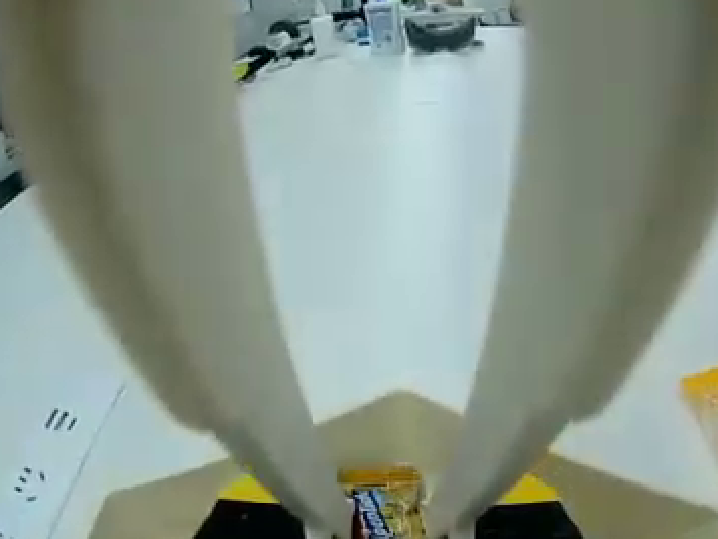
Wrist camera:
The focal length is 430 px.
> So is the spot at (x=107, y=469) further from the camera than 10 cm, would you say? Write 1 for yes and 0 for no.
1
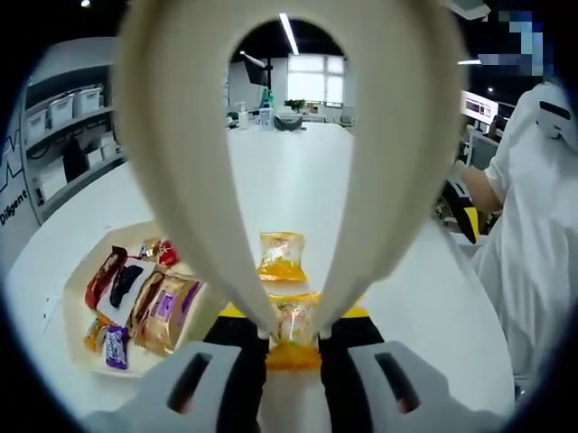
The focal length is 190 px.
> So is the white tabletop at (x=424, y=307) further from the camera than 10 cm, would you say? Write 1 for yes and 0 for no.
1
